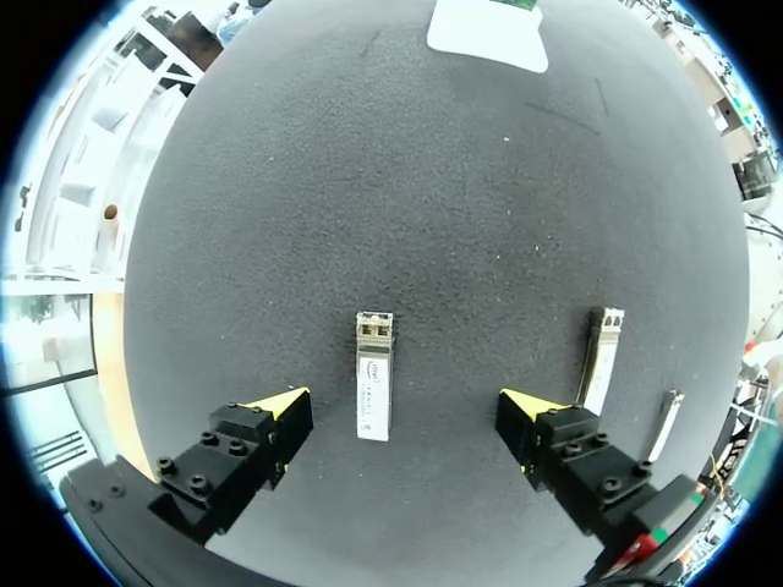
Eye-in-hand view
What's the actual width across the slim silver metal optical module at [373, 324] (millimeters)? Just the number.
14

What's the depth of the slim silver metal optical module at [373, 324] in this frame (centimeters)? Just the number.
10.0

